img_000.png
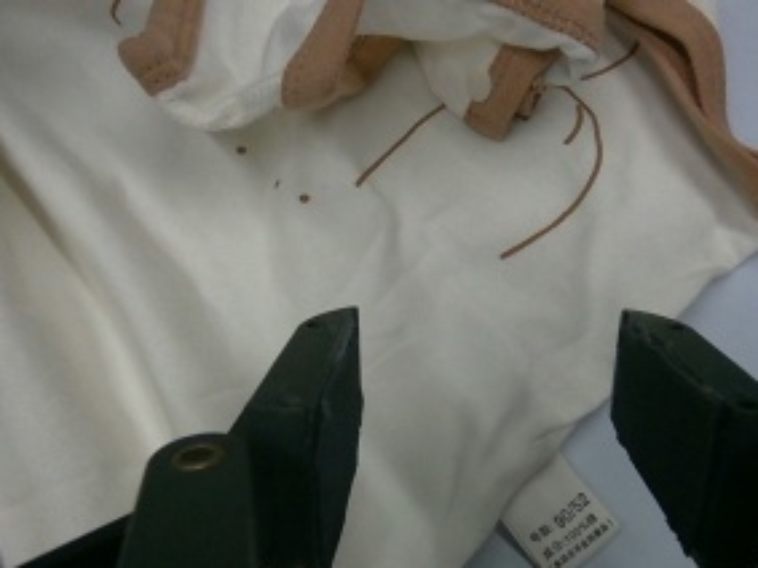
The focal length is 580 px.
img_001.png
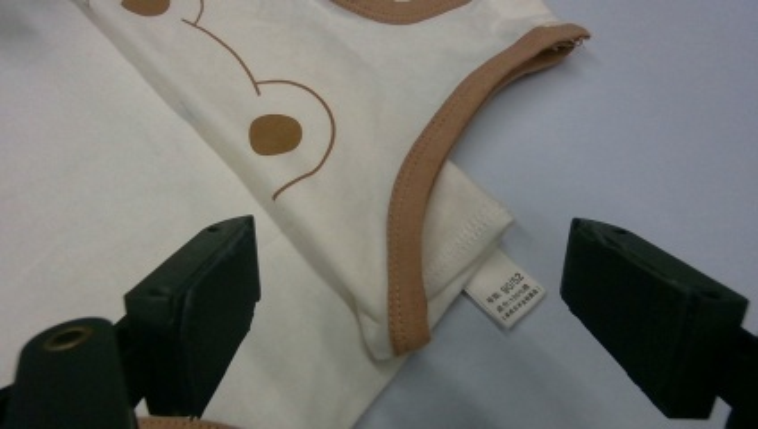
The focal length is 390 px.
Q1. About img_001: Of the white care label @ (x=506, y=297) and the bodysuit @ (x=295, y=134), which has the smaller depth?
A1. That would be the white care label.

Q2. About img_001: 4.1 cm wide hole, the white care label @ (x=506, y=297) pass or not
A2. Yes

